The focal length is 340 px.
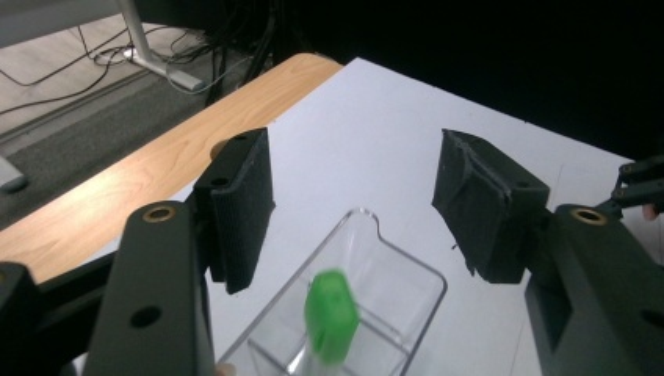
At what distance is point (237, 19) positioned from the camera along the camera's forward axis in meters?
1.534

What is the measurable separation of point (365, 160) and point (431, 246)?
0.115m

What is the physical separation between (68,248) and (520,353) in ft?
1.187

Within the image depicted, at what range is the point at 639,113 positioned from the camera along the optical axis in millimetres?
871

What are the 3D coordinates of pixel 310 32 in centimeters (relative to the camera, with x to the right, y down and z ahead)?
(-7.4, -58.6, 127.5)

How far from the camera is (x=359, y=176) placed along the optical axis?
0.342 metres

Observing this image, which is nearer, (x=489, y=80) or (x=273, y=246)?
(x=273, y=246)

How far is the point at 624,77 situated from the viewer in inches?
33.34

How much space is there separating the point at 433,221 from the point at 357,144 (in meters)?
0.119

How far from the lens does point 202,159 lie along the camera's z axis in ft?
1.206

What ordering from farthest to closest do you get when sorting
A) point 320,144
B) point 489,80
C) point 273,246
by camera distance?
point 489,80, point 320,144, point 273,246

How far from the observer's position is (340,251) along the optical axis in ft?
0.601

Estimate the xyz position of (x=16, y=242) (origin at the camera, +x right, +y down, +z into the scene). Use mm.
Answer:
(-265, 46, 284)

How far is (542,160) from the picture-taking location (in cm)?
37.7

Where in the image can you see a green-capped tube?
(331, 312)

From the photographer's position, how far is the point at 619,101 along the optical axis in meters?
0.880

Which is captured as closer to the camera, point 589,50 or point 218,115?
point 218,115

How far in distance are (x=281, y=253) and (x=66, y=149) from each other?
51.51 inches
